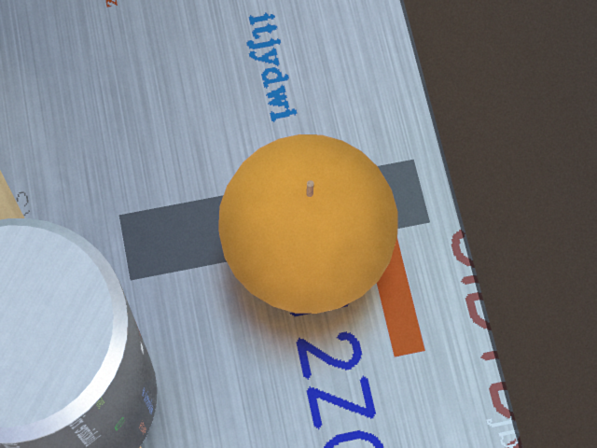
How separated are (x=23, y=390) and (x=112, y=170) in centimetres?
16.2

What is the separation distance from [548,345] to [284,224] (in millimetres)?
574

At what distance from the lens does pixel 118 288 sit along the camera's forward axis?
0.413 metres

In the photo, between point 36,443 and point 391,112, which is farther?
point 391,112

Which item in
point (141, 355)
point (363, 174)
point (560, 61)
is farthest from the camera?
point (560, 61)

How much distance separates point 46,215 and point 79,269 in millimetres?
130

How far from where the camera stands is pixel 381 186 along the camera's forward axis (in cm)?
48.6

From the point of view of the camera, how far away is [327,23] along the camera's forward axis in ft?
1.863

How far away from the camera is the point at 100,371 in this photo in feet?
1.316

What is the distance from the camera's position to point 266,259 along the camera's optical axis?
0.474 meters

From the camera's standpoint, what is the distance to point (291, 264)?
47.1 cm

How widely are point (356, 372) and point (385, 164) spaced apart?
3.58 inches

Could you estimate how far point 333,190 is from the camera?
1.551 feet

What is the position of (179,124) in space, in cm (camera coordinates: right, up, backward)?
(-5.1, 4.2, -55.0)

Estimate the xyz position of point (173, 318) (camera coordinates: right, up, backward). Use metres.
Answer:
(-0.050, -0.038, -0.521)

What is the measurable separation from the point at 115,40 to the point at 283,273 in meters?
0.153

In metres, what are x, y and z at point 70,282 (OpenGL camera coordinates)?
(-0.073, -0.019, -0.411)

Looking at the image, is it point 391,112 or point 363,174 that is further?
point 391,112

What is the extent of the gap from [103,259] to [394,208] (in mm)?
125

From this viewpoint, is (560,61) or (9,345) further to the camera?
(560,61)

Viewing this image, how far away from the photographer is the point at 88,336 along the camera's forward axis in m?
0.405

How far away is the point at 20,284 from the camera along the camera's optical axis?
16.15 inches

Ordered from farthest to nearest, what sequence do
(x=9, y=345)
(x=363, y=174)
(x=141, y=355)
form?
(x=363, y=174) → (x=141, y=355) → (x=9, y=345)
